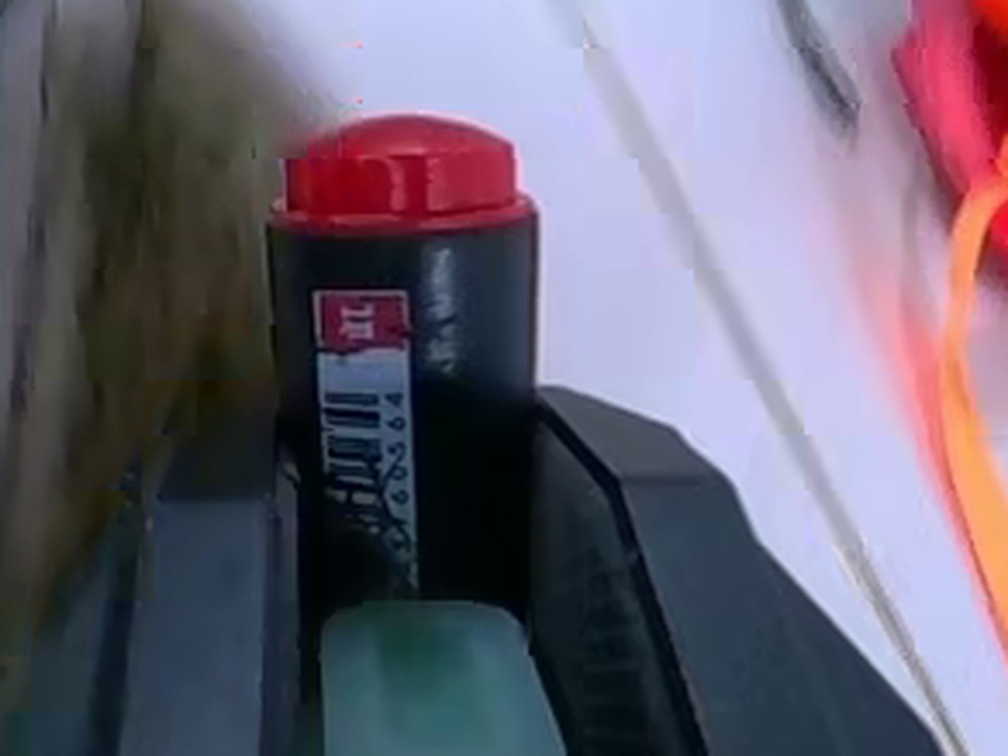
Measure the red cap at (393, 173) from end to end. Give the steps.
Actual size: about 1.6 cm
Edge pixels: (286, 178), (517, 168)
Size in the image = sqrt((517 - 286)^2 + (178 - 168)^2) = 231 px
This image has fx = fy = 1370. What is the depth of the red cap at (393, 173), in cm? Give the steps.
Depth = focal length * actual size / size in the image = 1370 * 1.6 / 231 = 9.5 cm
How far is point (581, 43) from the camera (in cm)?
41.7
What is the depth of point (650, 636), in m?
0.068
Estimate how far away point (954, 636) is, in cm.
31.0
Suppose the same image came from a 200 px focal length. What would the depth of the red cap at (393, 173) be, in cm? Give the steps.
Depth = focal length * actual size / size in the image = 200 * 1.6 / 231 = 1.4 cm
